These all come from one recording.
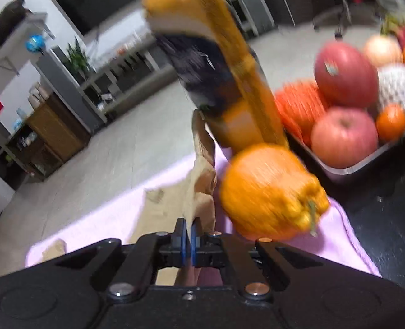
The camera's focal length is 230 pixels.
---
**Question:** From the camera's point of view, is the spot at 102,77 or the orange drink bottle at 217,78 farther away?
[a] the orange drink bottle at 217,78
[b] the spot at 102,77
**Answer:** b

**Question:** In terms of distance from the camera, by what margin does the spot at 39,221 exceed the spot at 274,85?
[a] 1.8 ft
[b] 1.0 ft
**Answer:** b

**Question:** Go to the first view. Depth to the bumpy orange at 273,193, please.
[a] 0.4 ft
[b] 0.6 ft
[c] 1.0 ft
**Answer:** b

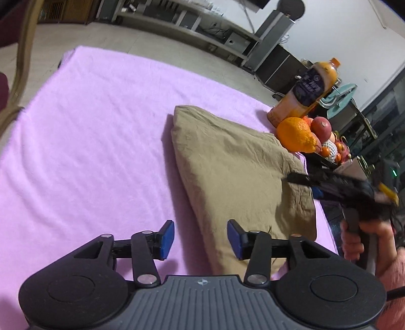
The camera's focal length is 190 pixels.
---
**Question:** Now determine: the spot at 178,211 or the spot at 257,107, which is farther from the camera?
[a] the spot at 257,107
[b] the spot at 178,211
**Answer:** a

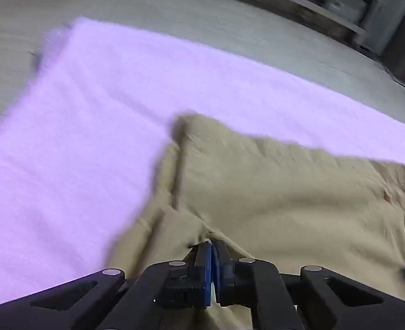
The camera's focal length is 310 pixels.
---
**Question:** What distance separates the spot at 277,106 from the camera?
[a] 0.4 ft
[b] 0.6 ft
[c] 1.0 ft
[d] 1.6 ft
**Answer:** c

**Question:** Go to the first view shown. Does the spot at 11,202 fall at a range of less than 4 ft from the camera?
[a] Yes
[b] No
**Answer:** b

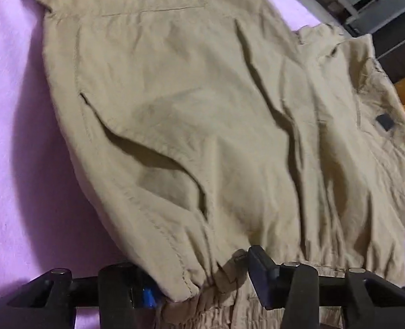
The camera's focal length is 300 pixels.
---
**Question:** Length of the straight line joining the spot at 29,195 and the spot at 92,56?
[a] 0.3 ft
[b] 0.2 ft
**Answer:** a

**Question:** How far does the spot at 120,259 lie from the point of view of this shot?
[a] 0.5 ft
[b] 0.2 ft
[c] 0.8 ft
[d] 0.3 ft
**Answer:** a

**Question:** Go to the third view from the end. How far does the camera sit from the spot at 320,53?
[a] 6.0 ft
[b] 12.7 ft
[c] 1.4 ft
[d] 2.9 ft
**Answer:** a

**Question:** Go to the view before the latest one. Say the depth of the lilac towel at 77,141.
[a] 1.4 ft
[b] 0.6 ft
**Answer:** b

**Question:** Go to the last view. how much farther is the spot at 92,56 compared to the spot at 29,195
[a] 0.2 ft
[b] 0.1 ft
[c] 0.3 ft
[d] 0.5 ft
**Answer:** b

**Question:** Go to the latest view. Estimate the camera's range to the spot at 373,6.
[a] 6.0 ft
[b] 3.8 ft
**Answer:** a

